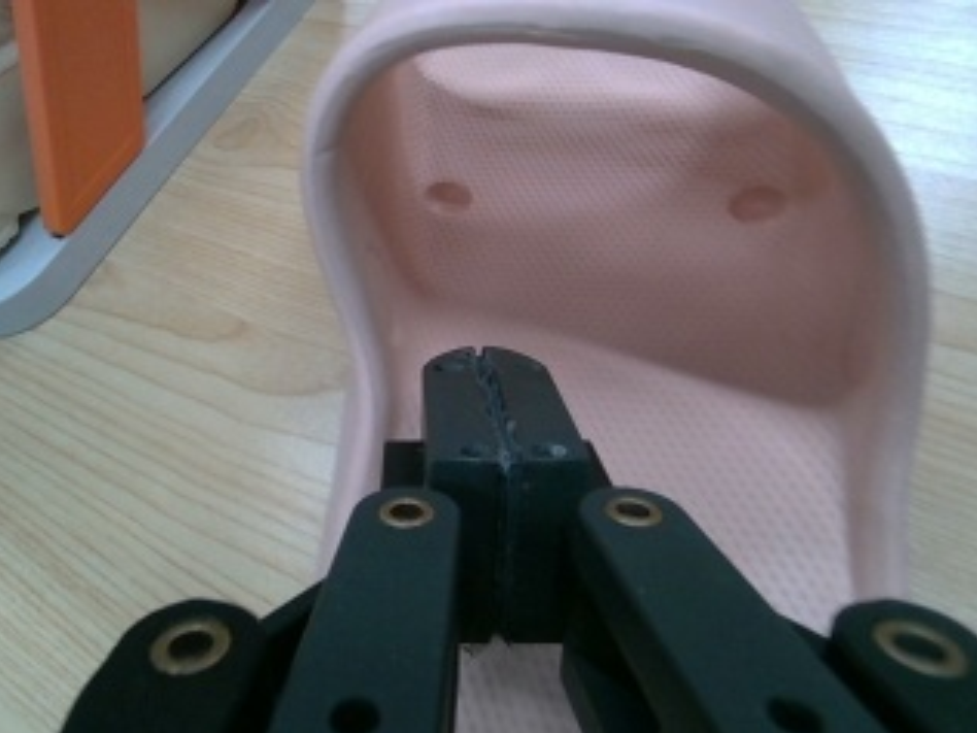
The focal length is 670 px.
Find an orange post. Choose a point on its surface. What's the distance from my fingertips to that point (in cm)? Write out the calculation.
Where the fingertips would meet: pixel (478, 409), depth ≈ 11.2 cm
Orange post: pixel (78, 35), depth ≈ 16.6 cm
Forward = object depth - fingertip depth = 16.6 - 11.2 = 5.4 cm
Right of the fingertips ≈ -9.5 cm
Down from the fingertips ≈ -9.0 cm
Total distance = √(forward² + right² + down²) = √(5.4² + (-9.5)² + (-9.0)²) = 14.2 cm
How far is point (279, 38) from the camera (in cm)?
22.9
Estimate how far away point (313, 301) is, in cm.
17.2
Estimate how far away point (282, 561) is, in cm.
14.0
